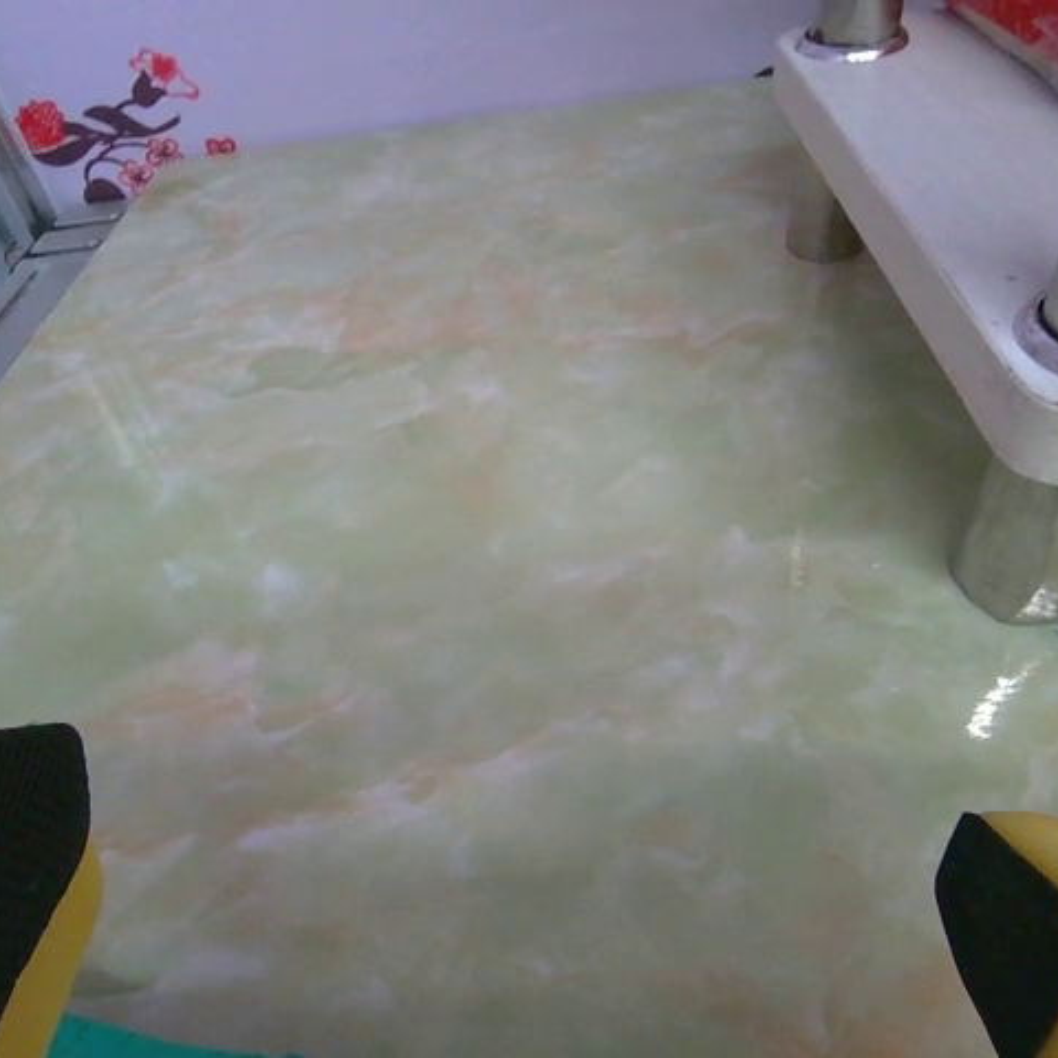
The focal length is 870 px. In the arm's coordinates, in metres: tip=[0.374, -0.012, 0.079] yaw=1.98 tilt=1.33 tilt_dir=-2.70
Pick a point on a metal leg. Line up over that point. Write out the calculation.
Metal leg: pixel (1037, 545)
Spot straight below the gripper: (579, 1010)
Error right in the picture ≈ 0.093 m
Error up in the picture ≈ 0.072 m
Picture right, in the arm's axes = (cos(yaw), sin(yaw)) = (cos(1.98), sin(1.98)) = (-0.398, 0.917)
Picture up, in the arm's axes = (-sin(yaw), cos(yaw)) = (-0.917, -0.398)
Move = error right · picture right + error up · picture up = 0.093 · (-0.398, 0.917) + 0.072 · (-0.917, -0.398) = (-0.103, 0.057) m
Target = tip + move = (0.374, -0.012) + (-0.103, 0.057) = (0.271, 0.045) m
Distance to move = √((-0.103)² + 0.057²) = 0.118 m
Already lined up (within 0.02 m)? 0.118 ≥ 0.02, so no
